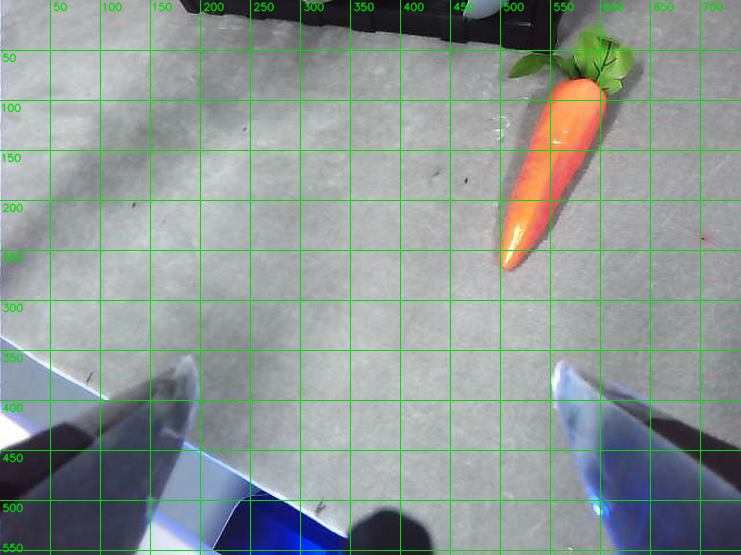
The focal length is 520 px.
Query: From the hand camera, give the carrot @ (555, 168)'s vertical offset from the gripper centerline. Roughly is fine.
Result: Aligning the fingers with the carrot @ (555, 168), as seen in the wrist camera, takes a vertical move of 14 mm up.
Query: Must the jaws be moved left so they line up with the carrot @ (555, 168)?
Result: No.
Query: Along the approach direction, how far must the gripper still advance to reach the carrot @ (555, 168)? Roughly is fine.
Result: The forward offset of the carrot @ (555, 168) from the gripper's fingertips along the approach axis is 231 mm.
